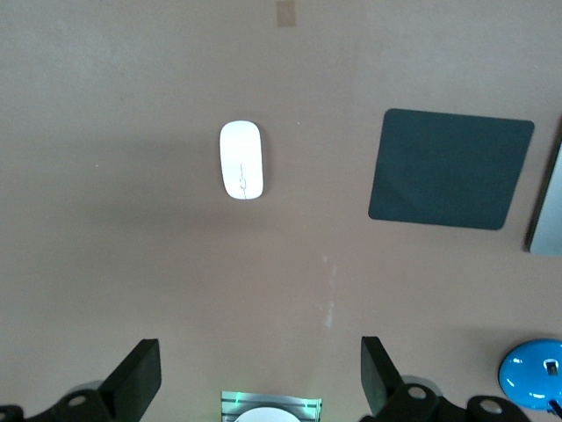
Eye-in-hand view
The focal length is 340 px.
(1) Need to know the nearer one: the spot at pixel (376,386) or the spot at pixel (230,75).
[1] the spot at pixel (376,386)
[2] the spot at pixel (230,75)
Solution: 1
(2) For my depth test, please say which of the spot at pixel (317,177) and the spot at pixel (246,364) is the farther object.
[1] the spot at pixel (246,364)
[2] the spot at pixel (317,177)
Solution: 1
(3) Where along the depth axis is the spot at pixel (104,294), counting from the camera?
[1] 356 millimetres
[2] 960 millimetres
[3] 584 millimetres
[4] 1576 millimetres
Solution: 3
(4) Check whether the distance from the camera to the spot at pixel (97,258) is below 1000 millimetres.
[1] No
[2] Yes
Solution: 2
